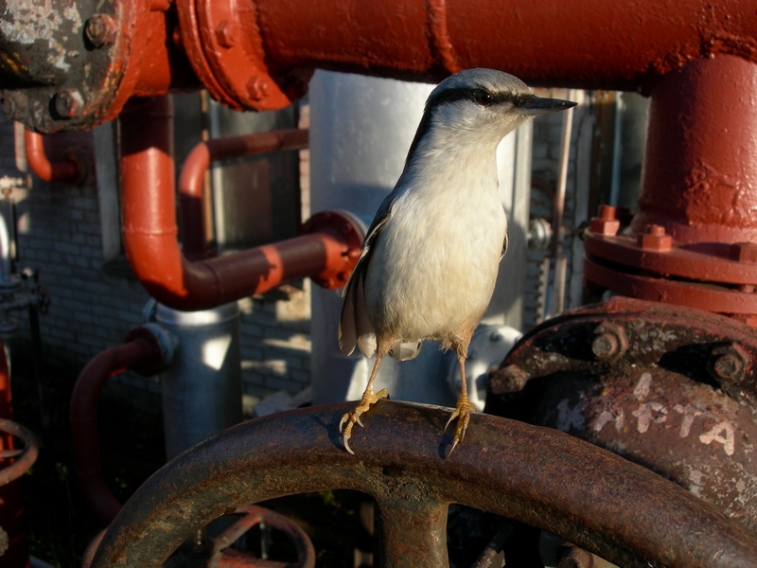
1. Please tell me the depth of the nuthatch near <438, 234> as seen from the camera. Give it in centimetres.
32.3 centimetres
